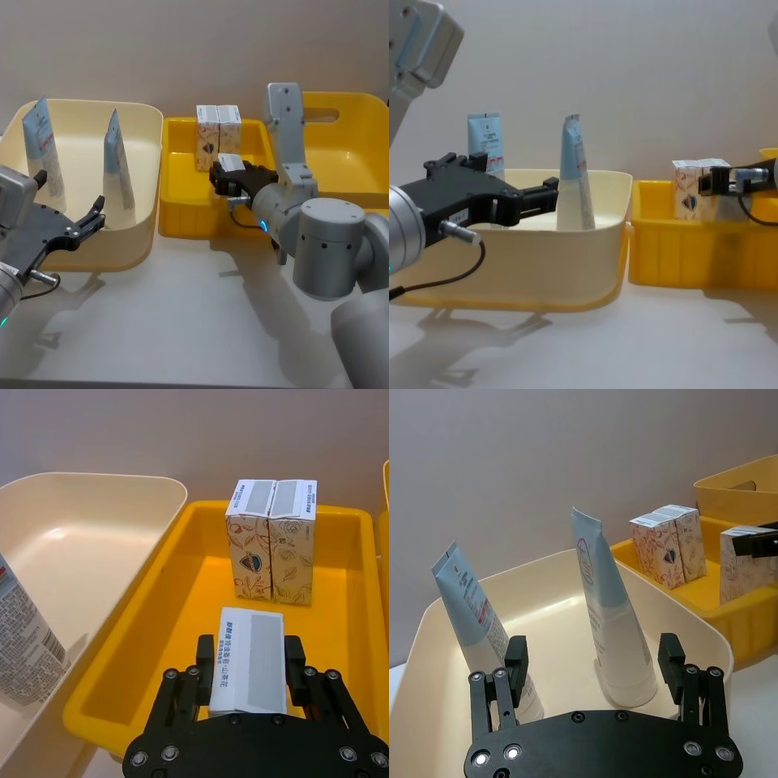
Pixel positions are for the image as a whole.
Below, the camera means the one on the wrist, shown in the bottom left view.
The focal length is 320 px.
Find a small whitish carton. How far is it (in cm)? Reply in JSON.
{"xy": [250, 664], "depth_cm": 15.2}
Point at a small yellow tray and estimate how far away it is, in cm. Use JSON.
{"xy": [143, 641], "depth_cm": 24.6}
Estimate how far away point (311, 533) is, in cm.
24.3
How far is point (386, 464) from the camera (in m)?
0.27
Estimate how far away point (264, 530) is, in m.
0.26
